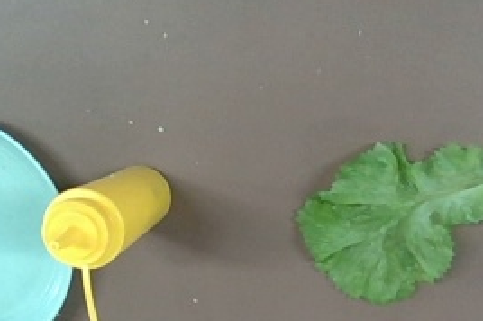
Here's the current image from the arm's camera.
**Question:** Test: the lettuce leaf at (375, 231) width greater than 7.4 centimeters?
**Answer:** yes

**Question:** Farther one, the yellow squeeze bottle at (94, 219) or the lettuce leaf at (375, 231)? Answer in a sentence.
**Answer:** Of the two, the yellow squeeze bottle at (94, 219) and the lettuce leaf at (375, 231), the farther is the lettuce leaf.

